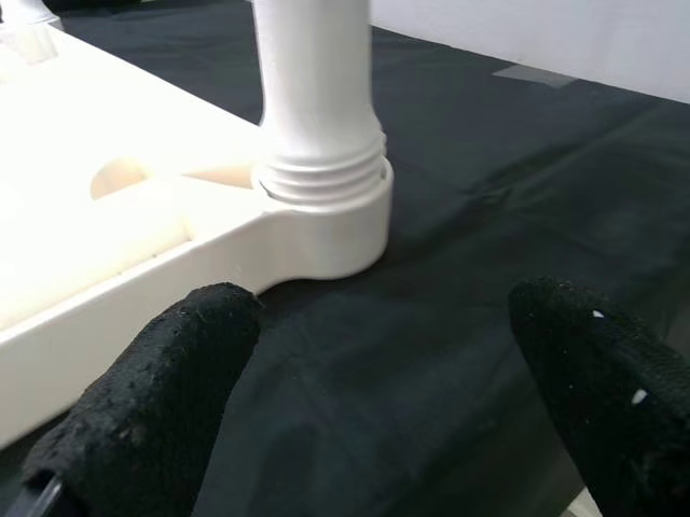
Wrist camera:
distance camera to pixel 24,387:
138 millimetres
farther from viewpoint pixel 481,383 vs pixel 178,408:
Pixel 481,383
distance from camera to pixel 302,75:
148 millimetres
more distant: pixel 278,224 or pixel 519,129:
Pixel 519,129
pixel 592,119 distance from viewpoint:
323 millimetres
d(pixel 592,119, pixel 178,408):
350 millimetres
